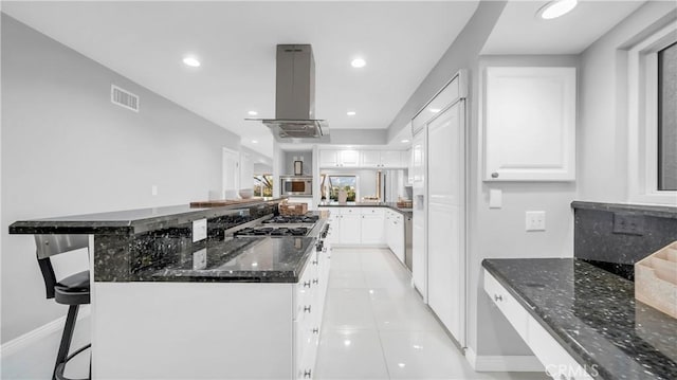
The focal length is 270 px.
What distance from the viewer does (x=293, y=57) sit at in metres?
2.32

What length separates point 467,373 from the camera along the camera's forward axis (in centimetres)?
176

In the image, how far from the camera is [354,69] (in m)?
2.79

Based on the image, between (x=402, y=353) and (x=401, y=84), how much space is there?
109 inches

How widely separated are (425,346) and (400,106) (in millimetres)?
3188

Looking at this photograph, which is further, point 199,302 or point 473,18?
point 473,18

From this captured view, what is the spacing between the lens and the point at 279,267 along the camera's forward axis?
1101 millimetres

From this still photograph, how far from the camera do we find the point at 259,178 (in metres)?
11.2

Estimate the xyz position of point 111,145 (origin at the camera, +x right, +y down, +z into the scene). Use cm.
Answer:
(-253, -49, 296)

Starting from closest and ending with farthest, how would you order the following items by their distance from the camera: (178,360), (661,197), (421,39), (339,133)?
1. (178,360)
2. (661,197)
3. (421,39)
4. (339,133)

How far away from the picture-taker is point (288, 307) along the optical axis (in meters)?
1.04

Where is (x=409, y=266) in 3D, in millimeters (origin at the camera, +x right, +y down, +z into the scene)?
(1013, 1080, 3768)

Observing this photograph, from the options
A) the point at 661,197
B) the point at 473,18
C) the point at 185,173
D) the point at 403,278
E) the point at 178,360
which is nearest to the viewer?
the point at 178,360

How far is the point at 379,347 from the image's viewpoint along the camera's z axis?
6.79 feet

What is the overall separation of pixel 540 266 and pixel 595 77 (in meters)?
1.16

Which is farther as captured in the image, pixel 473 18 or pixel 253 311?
pixel 473 18

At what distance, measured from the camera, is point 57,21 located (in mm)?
2066

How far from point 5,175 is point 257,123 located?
11.5 ft

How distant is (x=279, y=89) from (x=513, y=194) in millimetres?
1960

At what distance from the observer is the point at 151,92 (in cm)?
357

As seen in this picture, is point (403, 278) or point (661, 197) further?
point (403, 278)

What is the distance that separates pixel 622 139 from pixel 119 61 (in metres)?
4.12

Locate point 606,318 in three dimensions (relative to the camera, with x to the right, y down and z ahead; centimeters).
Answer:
(93, 44, 92)
